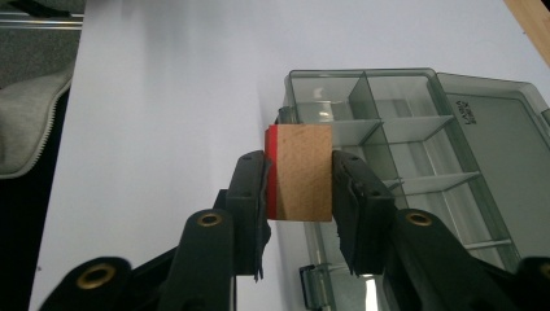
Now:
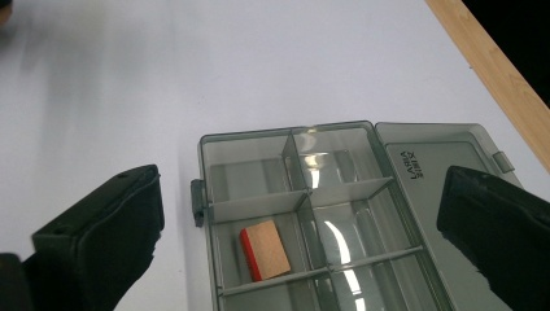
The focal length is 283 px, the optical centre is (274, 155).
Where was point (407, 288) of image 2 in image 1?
[458, 214]
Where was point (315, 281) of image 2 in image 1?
hidden
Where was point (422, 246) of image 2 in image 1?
[478, 172]
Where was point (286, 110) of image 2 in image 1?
[348, 63]
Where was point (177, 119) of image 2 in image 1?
[254, 65]
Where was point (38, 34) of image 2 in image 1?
out of view
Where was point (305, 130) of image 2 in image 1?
[376, 72]
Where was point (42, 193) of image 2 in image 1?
[150, 117]
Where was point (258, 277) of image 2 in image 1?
hidden
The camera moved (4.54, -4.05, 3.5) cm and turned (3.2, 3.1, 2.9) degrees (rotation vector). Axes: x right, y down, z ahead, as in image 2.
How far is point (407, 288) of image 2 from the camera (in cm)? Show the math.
Match in image 1: (458, 214)
Lens distortion: small
With the camera's turn undone = (458, 214) rotated by (-3.2, -3.1, -2.9) degrees = (442, 220)
Shift in y = 220 - 288 = -68 px
Pixels from centre = 220 - 155 = 65 px
Depth = (focal length · move down - pixels from centre · move ahead) / shift = (283 · (-4.05) - 65 · 3.5) / (-68) = (-1146.15 - 227.5) / (-68) = -1373.65 / (-68) = 20.2 cm
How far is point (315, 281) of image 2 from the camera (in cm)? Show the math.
Match in image 1: hidden, so can't triangulate
Depth by eye ≈ 19.0 cm
